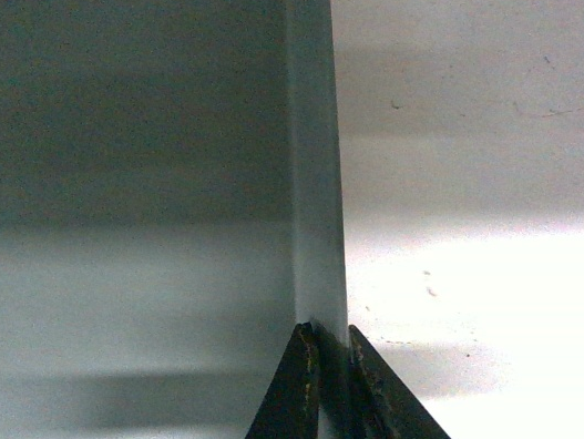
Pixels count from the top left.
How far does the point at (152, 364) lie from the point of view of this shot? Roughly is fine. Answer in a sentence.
From the viewpoint of this photo, the point at (152, 364) is 10 centimeters away.

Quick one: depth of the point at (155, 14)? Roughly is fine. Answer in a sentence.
The point at (155, 14) has a depth from the camera of 11 centimeters.

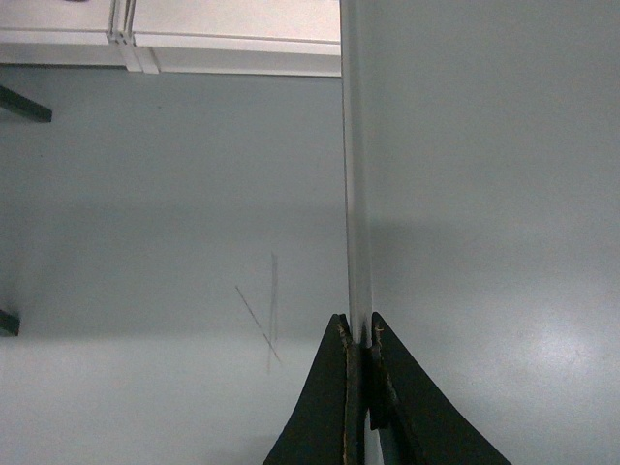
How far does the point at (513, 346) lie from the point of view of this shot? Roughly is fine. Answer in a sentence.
From the viewpoint of this photo, the point at (513, 346) is 11 centimeters away.

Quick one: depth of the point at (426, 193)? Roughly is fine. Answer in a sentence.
The point at (426, 193) has a depth from the camera of 11 centimeters.

